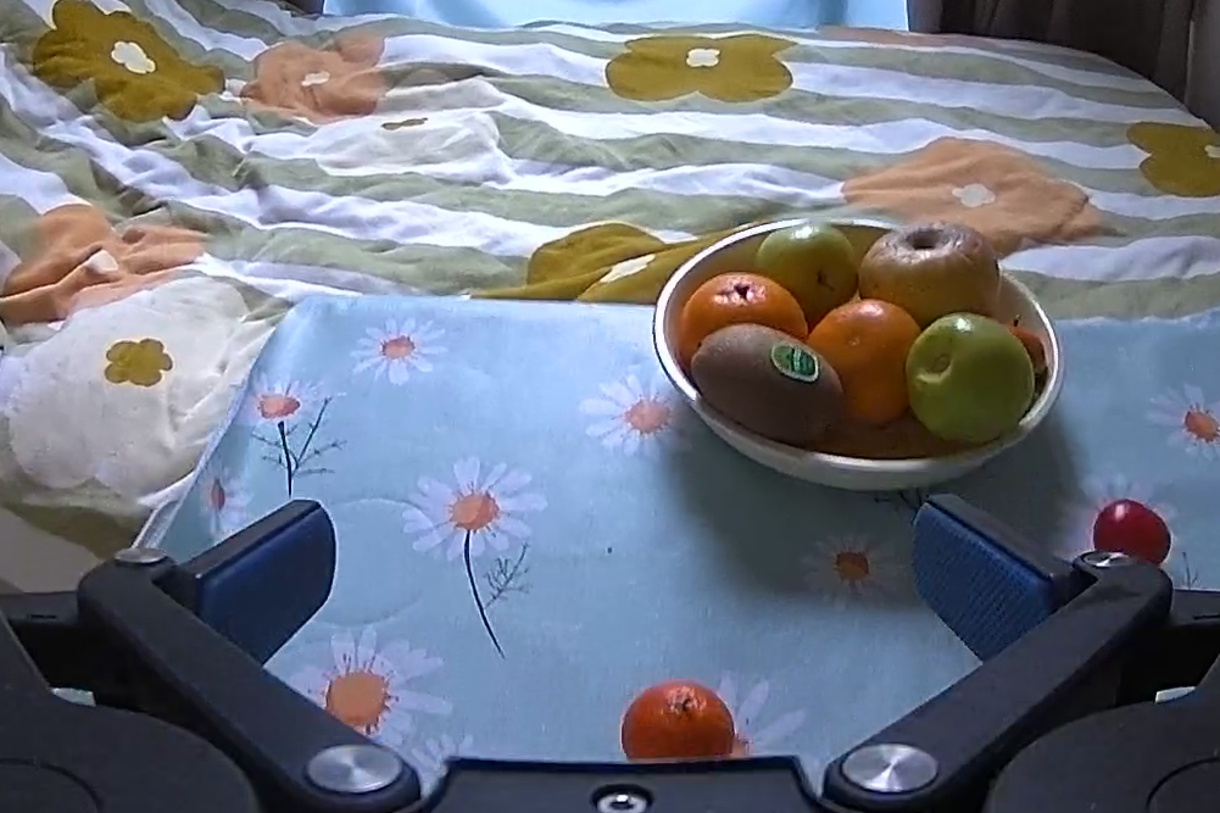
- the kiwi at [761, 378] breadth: 0.042 meters
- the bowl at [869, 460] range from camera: 0.376 meters
